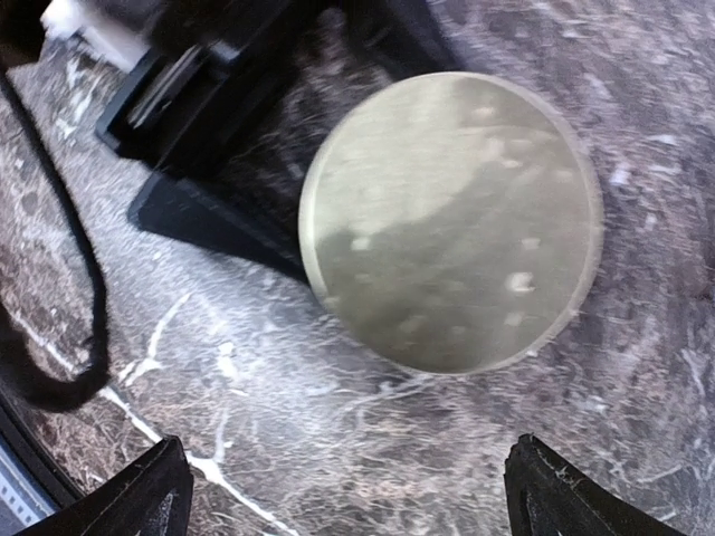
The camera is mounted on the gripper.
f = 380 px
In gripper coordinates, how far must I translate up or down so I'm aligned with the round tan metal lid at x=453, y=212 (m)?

It's 0.060 metres up.

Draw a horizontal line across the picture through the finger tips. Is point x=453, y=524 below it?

Yes.

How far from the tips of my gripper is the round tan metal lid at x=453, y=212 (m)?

Close to 0.071 metres.

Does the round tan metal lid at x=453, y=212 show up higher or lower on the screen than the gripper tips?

In the photo, the round tan metal lid at x=453, y=212 appears higher than the gripper tips.

